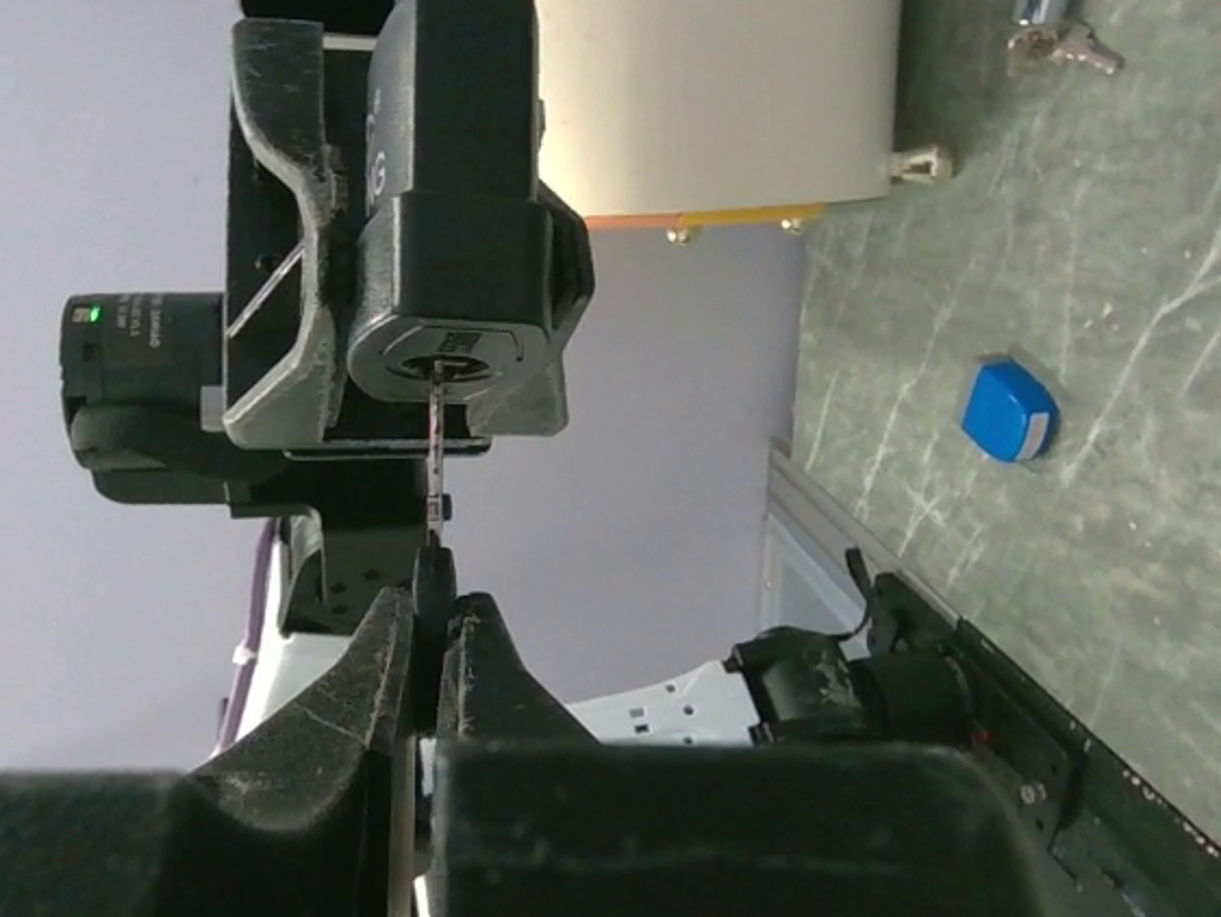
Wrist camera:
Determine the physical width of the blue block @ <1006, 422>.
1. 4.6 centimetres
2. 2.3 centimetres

1. 4.6 centimetres

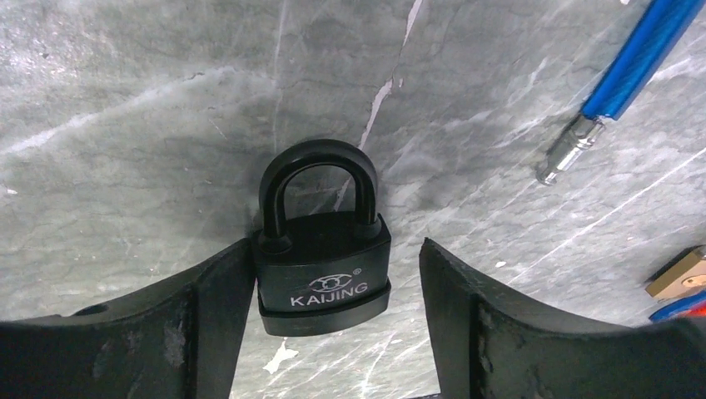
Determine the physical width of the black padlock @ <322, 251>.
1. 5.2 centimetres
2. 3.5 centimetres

1. 5.2 centimetres

